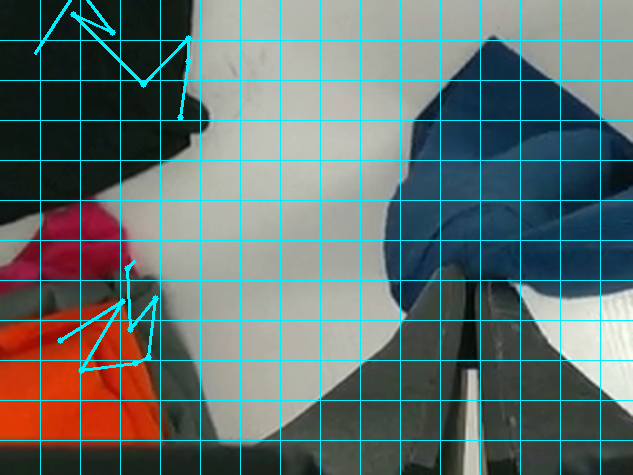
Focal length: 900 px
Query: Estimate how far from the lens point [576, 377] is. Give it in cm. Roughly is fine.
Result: 9cm.
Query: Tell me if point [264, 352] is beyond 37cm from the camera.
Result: Yes.
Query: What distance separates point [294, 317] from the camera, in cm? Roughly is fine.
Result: 55cm.
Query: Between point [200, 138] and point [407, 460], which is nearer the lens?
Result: Point [407, 460].
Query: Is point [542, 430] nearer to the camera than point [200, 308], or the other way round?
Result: Point [542, 430].
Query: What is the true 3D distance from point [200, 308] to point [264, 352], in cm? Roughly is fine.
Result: 5cm.
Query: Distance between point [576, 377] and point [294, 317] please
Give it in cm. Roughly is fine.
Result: 46cm.
